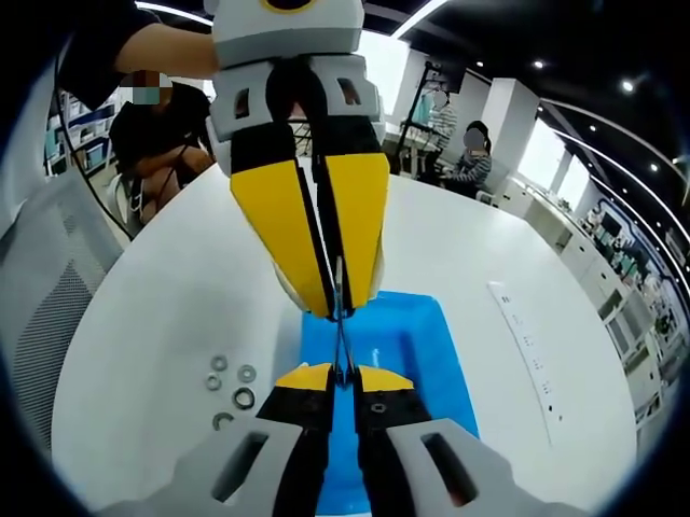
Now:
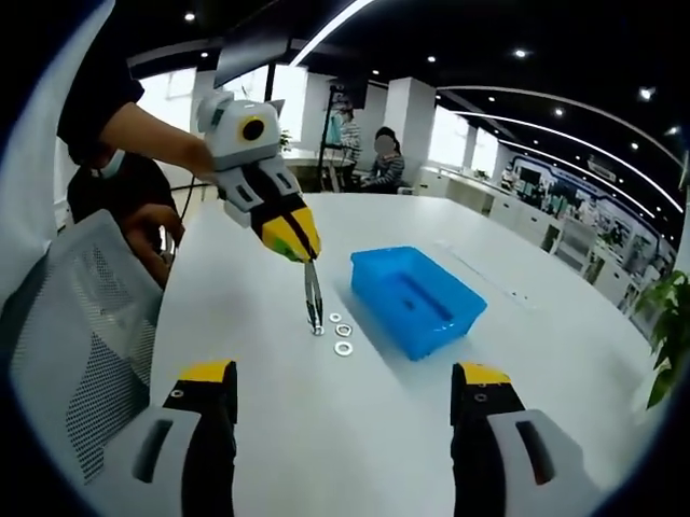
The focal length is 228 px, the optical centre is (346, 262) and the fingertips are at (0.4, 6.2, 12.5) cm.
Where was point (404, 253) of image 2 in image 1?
[422, 304]
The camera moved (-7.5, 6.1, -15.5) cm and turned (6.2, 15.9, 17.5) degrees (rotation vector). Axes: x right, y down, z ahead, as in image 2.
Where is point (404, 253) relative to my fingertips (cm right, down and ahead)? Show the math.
Match in image 1: (422, 304)
Lens distortion: small
Corrected for the turn = (422, 304) rotated by (-6.2, -15.9, -17.5) degrees = (370, 312)
Shift in y = 312 - 253 = 59 px
Pixels from centre = 312 - 262 = 50 px
Depth = (focal length × move down - pixels from centre × move ahead) / shift = (228 × 6.1 - 50 × (-15.5)) / 59 = (1390.8 - (-775)) / 59 = 2165.8 / 59 = 36.7 cm
Right of the camera ≈ 9.6 cm
Down from the camera ≈ -1.5 cm
Offset = (right, down, depth) - fingertips = (9.6, -1.5, 36.7) - (0.4, 6.2, 12.5) = (9.2, -7.7, 24.2) cm
Is that point where the fingertips would close? no
